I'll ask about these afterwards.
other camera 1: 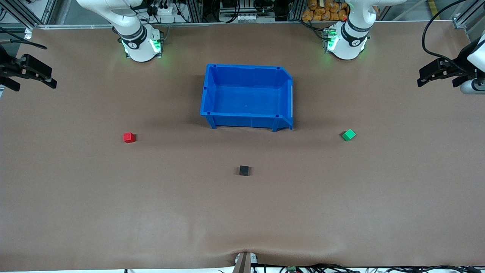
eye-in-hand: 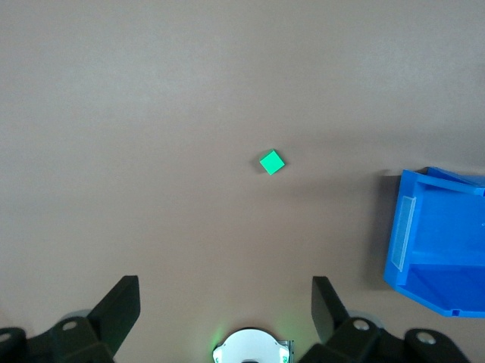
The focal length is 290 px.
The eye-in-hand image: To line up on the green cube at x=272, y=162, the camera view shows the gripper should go up.
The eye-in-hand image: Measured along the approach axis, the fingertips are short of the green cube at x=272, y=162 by 40.8cm.
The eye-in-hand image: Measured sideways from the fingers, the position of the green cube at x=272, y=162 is 6.2cm right.
